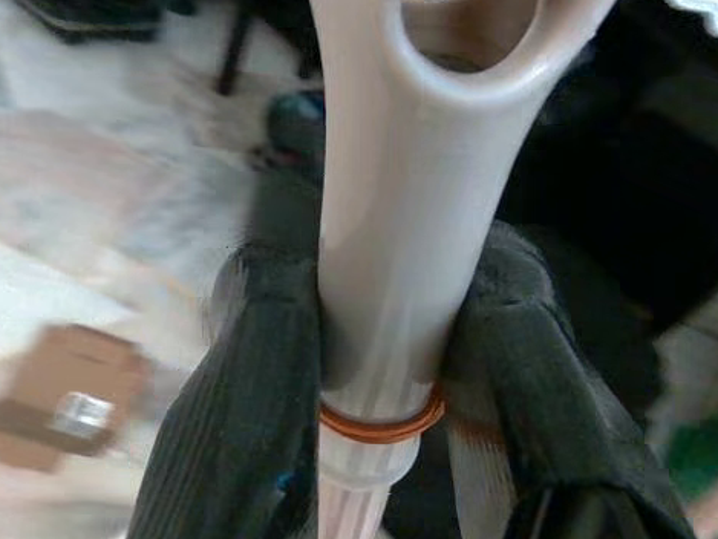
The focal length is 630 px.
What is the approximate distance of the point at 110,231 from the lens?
1.005 m

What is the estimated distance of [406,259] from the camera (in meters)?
0.074

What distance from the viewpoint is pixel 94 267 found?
953mm

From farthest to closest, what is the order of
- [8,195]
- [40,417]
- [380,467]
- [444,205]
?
[8,195] > [40,417] > [380,467] > [444,205]

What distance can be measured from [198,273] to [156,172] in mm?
239

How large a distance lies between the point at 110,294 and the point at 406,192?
3.122 feet

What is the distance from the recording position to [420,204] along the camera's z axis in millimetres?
69

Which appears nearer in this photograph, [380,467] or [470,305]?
[470,305]

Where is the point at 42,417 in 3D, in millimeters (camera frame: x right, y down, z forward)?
(-404, 188, 785)

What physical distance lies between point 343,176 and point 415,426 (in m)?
0.048

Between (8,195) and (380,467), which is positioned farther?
(8,195)

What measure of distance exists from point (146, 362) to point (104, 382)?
67mm

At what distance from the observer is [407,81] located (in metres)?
0.060

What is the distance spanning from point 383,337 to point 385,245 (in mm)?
16

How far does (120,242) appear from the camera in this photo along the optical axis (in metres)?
0.999

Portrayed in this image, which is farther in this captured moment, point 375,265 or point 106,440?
point 106,440

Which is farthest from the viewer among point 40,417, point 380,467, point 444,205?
point 40,417

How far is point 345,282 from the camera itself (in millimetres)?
79

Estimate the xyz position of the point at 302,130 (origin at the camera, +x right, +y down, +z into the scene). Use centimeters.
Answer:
(-8.4, -20.7, 92.3)

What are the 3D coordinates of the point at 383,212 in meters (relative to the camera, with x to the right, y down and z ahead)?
(0.003, -0.006, 0.070)

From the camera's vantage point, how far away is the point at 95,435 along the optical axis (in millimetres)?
803

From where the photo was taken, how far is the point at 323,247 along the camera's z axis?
0.271ft

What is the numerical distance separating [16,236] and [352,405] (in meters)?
0.994
